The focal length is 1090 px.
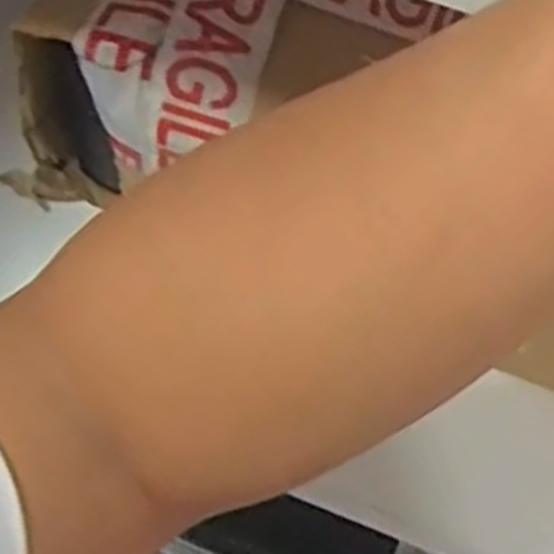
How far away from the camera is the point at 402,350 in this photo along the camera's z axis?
273 millimetres

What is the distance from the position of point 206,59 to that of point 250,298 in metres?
0.245

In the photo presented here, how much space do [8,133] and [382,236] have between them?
39.7 centimetres

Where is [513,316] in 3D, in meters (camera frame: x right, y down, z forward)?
(0.058, 0.010, 0.265)

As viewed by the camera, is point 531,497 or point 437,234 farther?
point 531,497

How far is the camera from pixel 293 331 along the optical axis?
274 mm

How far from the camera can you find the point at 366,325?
26.8 cm

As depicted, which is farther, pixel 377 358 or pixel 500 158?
pixel 377 358

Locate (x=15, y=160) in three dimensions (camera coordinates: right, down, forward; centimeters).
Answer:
(-14.1, -6.3, 59.1)

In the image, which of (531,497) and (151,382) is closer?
(151,382)

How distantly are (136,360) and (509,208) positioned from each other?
4.27 inches

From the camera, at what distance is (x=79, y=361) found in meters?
0.300

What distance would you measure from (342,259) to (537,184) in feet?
0.163

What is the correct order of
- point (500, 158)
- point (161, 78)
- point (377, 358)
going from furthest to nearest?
point (161, 78), point (377, 358), point (500, 158)

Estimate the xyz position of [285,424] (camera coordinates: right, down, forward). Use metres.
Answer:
(0.002, 0.039, 0.292)

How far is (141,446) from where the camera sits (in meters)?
0.296

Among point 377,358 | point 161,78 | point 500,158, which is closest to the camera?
point 500,158

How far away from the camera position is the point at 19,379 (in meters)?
0.306

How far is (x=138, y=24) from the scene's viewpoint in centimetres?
50.0

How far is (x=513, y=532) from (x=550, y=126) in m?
0.321

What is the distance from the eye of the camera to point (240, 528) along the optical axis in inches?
57.92

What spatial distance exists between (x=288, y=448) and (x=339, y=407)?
21 millimetres

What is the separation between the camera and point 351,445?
0.305 m
